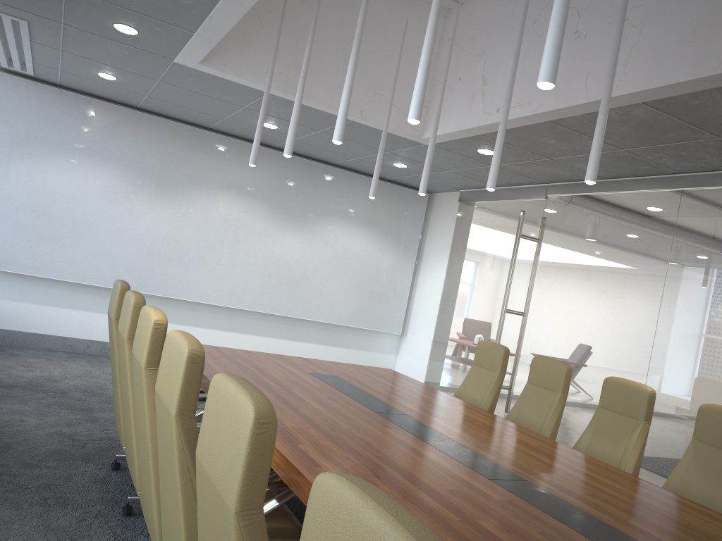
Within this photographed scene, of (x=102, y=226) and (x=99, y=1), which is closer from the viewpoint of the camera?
(x=99, y=1)

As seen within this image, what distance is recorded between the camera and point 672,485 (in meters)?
4.07

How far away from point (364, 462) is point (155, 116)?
7.12 metres

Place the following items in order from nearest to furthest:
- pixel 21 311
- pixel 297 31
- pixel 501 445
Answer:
pixel 501 445 < pixel 297 31 < pixel 21 311

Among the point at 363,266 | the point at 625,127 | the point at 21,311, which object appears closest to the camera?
the point at 625,127

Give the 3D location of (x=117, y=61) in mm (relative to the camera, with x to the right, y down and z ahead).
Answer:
(-2552, -2190, 6550)

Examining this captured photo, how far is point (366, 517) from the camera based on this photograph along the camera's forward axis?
3.13 feet

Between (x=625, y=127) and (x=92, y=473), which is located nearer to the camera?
(x=92, y=473)

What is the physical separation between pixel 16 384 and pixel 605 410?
18.6 ft

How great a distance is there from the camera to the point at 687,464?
4069mm

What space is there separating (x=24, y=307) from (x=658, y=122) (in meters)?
7.85

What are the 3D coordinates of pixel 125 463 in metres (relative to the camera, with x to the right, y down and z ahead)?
(-1.82, 1.50, 4.85)

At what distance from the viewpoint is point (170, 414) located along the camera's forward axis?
2.24 m

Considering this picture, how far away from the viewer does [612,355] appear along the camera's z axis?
695cm

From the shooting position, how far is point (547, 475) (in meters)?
3.43

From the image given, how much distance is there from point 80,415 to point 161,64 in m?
3.53

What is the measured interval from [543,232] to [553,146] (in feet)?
6.57

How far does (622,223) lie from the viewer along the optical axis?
717 centimetres

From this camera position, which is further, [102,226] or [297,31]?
[102,226]

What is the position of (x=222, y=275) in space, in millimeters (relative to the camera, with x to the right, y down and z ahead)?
(-2060, 68, 9297)

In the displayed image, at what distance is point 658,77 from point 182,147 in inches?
255

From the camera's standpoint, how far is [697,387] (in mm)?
6017

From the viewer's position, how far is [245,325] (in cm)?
973
